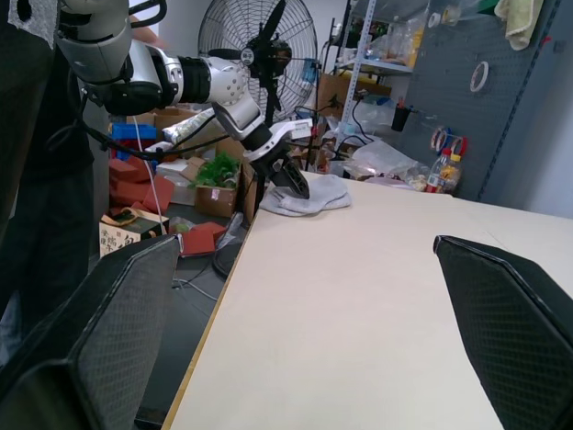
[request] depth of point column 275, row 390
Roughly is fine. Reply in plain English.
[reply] Roughly 24cm.
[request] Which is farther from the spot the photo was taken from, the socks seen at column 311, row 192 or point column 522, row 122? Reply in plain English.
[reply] Point column 522, row 122.
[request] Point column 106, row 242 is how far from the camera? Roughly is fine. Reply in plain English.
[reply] Depth: 137cm.
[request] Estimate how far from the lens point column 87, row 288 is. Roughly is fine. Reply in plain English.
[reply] It's roughly 7cm from the lens.
